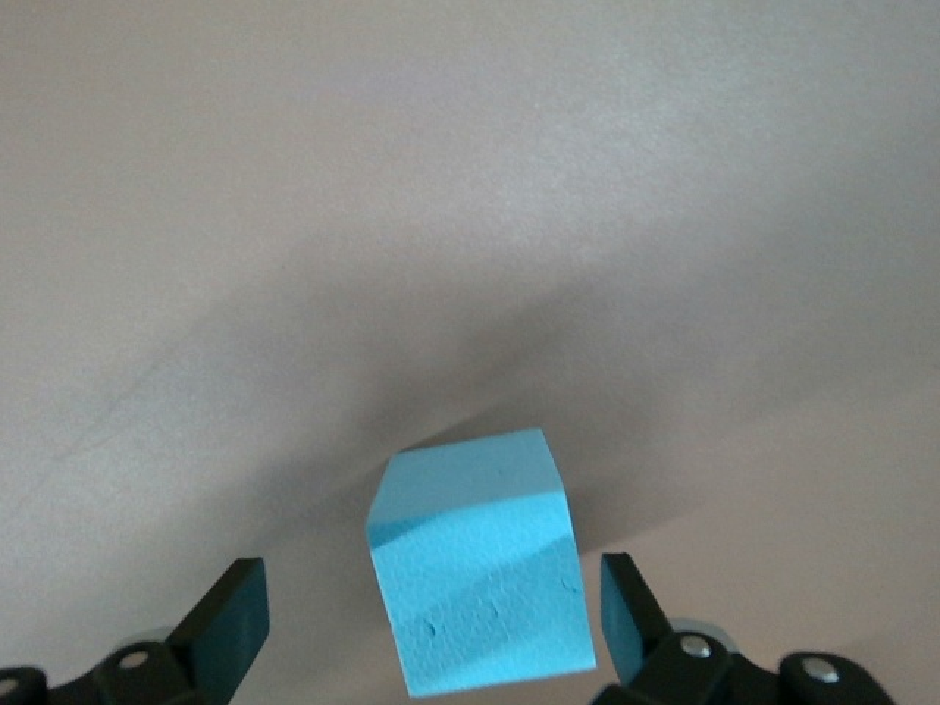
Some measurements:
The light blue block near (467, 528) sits 0.013 meters from the gripper's fingertips.
